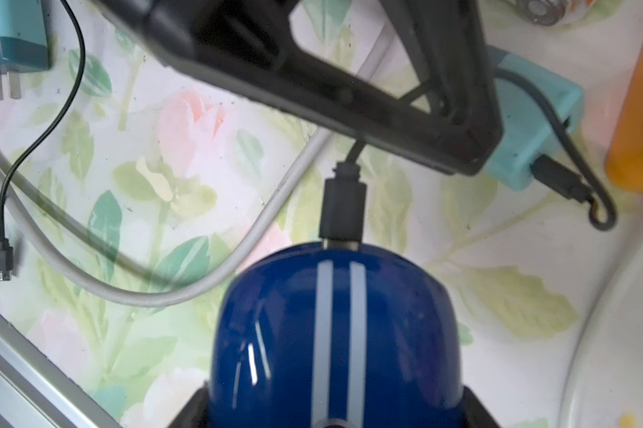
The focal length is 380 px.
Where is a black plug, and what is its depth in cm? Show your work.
Location: (1, 252)
Endpoints: (2, 238), (2, 281)
Apparent span = 281 - 238 = 43 px
Real span ≈ 2.5 cm
Depth = focal length × real span / apparent span = 380 × 2.5 / 43 = 22.1 cm
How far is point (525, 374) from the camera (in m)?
0.179
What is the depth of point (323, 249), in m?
0.076
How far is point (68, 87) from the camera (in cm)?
22.2
